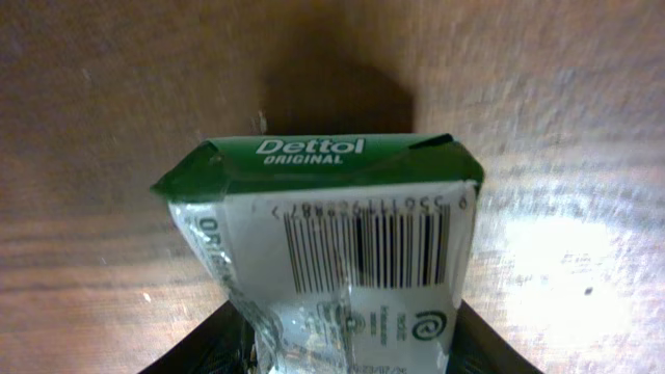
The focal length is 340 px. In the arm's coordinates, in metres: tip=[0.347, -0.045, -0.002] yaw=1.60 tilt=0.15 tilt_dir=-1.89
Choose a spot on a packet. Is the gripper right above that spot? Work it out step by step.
Packet: at (324, 219)
Going straight down, the gripper lands at: (332, 290)
Offset right in the image ≈ 0.003 m
Offset up in the image ≈ 0.042 m
Image right, in the arm's axes = (cos(yaw), sin(yaw)) = (cos(1.60), sin(1.60)) = (-0.029, 1.000)
Image up, in the arm's axes = (-sin(yaw), cos(yaw)) = (-1.000, -0.029)
Move = offset right · image right + offset up · image up = 0.003 · (-0.029, 1.000) + 0.042 · (-1.000, -0.029) = (-0.042, 0.002) m
Goal = tip + move = (0.347, -0.045) + (-0.042, 0.002) = (0.305, -0.043) m
Distance to move = √((-0.042)² + 0.002²) = 0.042 m
Lined up (within 0.02 m)? 0.042 ≥ 0.02, so no
